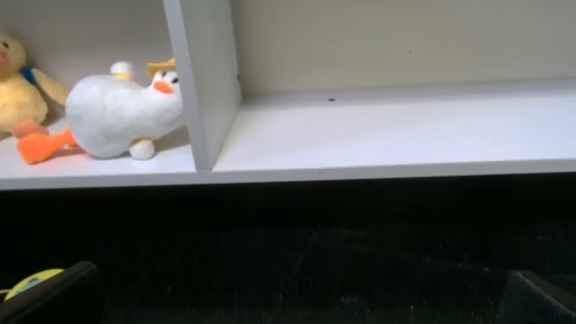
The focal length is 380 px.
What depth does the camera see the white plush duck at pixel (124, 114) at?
Around 33.0 cm.
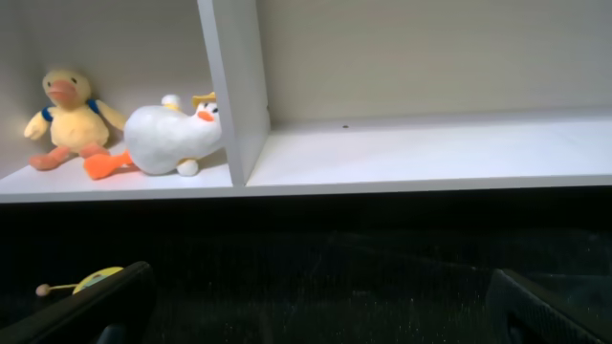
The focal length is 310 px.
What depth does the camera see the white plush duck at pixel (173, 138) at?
Around 32.9 cm.
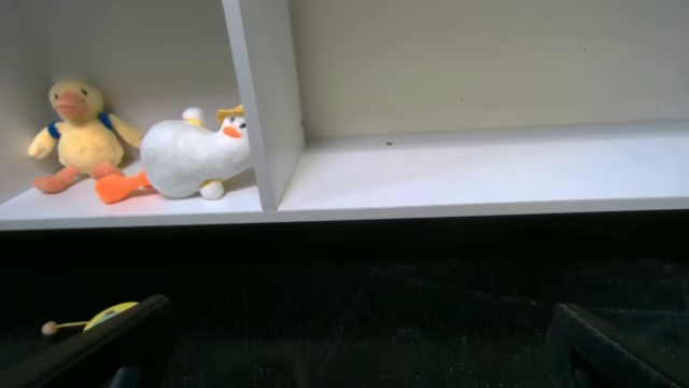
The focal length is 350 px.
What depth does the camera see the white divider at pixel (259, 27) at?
Around 29.3 cm.
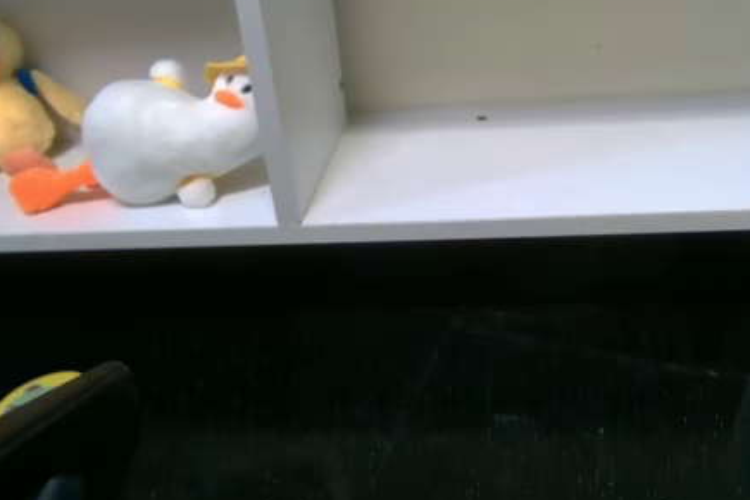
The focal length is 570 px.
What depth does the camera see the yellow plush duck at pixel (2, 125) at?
Around 40.8 cm.
